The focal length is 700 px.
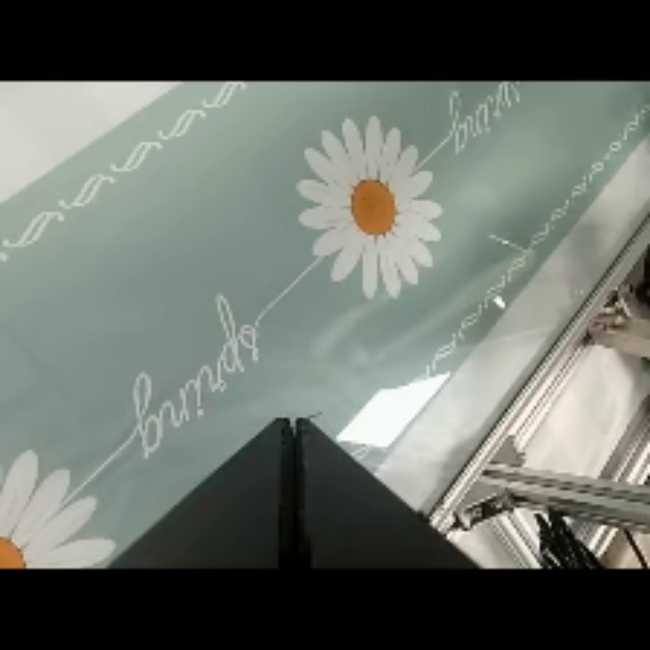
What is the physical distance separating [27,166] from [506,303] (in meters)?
0.352

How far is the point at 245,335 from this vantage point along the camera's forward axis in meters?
0.409

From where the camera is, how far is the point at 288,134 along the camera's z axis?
433 mm

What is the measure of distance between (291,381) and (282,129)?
15.6cm

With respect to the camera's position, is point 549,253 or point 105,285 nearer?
point 105,285

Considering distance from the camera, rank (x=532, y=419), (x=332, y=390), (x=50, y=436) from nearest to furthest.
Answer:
(x=50, y=436) < (x=332, y=390) < (x=532, y=419)

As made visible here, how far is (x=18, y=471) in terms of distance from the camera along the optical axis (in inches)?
13.31

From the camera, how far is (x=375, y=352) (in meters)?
0.462

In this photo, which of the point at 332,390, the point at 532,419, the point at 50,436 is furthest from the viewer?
the point at 532,419

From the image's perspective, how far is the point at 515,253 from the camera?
542 mm

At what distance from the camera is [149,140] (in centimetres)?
38.2

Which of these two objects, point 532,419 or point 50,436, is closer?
point 50,436

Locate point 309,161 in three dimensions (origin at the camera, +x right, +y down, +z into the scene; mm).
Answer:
(4, -111, 441)

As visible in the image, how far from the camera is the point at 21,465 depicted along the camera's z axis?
33.9 cm

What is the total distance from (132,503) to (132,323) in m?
0.095

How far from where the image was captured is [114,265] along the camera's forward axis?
36.8cm

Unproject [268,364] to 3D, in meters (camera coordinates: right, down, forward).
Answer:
(-0.020, 0.017, 0.417)

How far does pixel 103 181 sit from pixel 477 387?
11.77 inches

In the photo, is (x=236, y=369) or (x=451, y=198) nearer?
(x=236, y=369)

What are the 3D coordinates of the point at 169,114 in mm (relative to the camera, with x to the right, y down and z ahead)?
(-74, -124, 390)

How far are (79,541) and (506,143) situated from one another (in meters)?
0.418

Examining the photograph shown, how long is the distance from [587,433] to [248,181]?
14.15 inches

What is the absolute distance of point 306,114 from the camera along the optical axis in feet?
1.446
